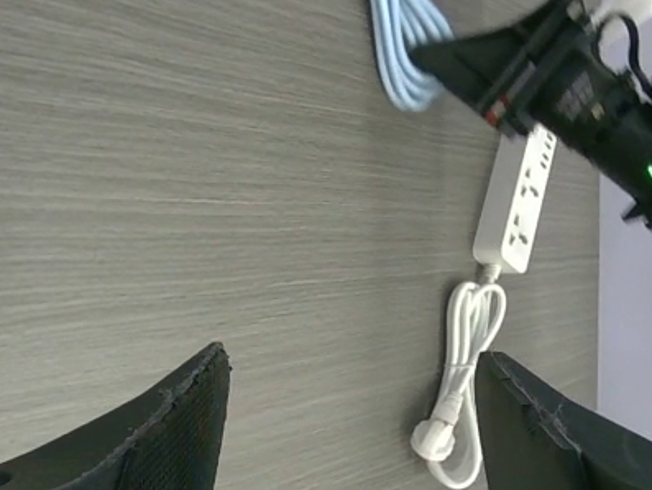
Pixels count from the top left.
The distance from the camera to the spot at pixel (651, 43) is 78.7 cm.
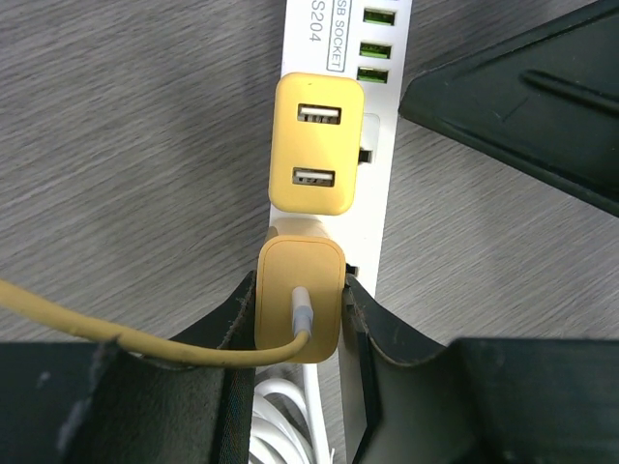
The distance from the camera to the spot at pixel (513, 291) is 24.0 cm.
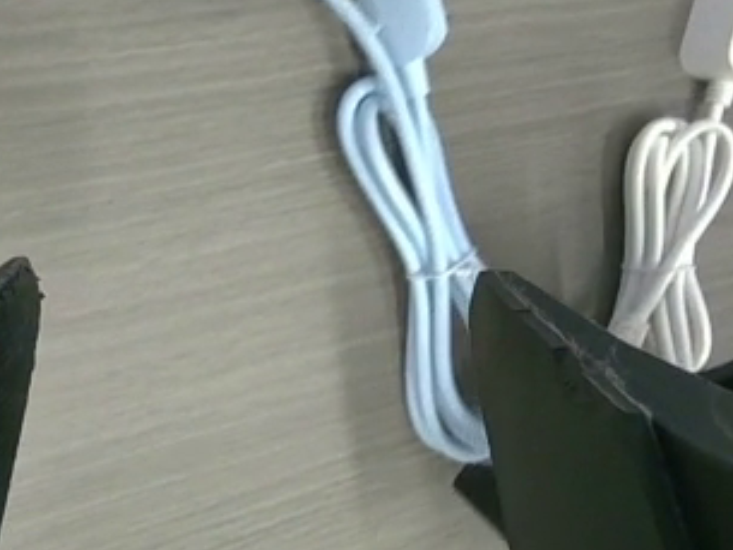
The distance from the camera to the spot at pixel (251, 335) is 39.0 cm.
